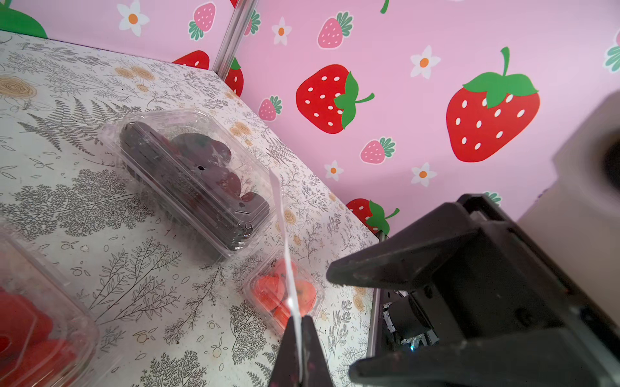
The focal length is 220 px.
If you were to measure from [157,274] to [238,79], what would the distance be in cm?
64.9

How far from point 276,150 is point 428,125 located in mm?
389

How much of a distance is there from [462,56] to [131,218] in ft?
2.21

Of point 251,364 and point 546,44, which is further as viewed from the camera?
point 546,44

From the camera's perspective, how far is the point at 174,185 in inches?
9.37

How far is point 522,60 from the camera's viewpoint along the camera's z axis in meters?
0.44

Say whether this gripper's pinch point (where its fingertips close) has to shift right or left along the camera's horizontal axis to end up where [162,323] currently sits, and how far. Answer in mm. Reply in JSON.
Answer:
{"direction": "left", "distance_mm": 137}

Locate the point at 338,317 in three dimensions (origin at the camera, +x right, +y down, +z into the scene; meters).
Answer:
(0.059, 0.177, 0.351)

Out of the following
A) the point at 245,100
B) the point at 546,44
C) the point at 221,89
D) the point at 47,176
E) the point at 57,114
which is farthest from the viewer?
the point at 245,100

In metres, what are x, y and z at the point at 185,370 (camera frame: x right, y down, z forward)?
(-0.109, 0.148, 0.201)

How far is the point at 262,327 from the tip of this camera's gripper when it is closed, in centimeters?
20.4

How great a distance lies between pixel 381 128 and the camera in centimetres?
58.3

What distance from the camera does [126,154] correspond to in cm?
23.7

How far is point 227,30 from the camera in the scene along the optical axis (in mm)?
641

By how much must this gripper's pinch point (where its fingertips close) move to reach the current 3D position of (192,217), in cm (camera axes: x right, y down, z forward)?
(-12.1, -3.3, 14.3)

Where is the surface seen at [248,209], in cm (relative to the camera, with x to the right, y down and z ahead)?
(-6.6, 1.0, 26.3)

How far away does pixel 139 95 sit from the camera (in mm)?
394

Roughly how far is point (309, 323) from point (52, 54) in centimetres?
52.7

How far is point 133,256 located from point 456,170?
0.66 metres

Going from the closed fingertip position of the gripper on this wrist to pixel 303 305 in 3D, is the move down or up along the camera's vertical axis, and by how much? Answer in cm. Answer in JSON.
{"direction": "down", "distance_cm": 7.6}

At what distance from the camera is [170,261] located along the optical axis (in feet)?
0.82

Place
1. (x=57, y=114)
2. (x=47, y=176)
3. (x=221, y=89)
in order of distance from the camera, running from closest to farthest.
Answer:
(x=47, y=176) → (x=57, y=114) → (x=221, y=89)

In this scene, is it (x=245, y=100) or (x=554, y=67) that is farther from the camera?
(x=245, y=100)

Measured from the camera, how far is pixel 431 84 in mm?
511

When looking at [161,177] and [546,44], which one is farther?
[546,44]

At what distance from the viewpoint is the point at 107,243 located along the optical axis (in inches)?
8.85

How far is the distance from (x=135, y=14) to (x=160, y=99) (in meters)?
0.18
